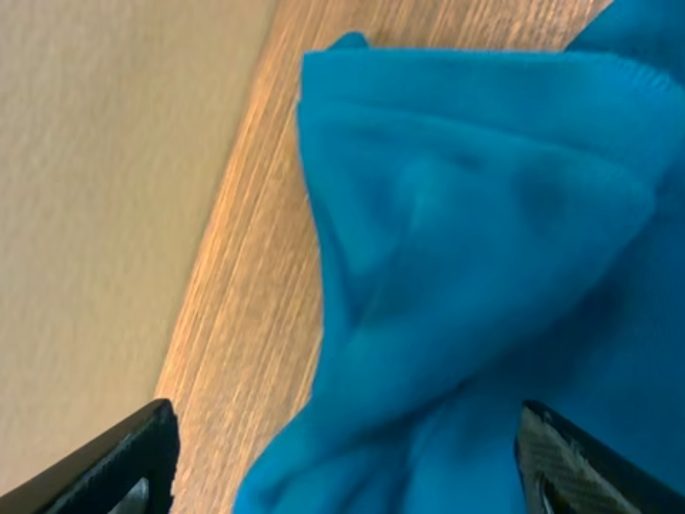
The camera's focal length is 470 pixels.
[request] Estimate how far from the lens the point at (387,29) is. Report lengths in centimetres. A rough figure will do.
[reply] 19 cm.
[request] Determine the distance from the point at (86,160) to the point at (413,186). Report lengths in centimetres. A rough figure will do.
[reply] 15 cm.
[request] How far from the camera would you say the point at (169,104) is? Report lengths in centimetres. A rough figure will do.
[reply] 22 cm.
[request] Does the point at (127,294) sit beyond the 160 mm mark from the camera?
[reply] Yes.
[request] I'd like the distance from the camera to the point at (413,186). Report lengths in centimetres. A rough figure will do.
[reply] 13 cm.
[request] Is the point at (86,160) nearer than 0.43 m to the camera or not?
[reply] Yes.
